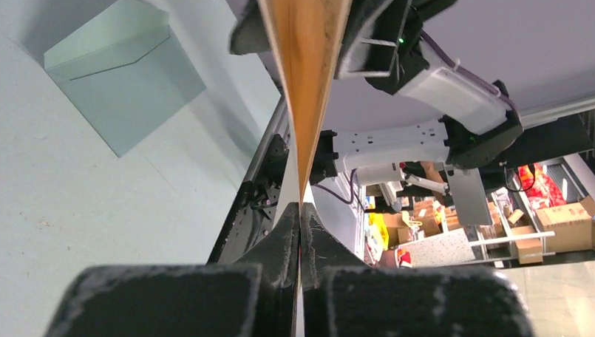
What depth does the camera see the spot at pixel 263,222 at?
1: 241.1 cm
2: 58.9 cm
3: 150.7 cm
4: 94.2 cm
2: 58.9 cm

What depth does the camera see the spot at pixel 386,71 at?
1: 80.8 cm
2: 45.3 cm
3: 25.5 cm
3: 25.5 cm

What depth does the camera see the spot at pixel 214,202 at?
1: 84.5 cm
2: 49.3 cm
2: 49.3 cm

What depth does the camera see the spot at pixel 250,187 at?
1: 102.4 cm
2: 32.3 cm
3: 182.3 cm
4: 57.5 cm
4: 57.5 cm

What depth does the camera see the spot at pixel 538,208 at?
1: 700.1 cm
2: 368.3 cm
2: 368.3 cm

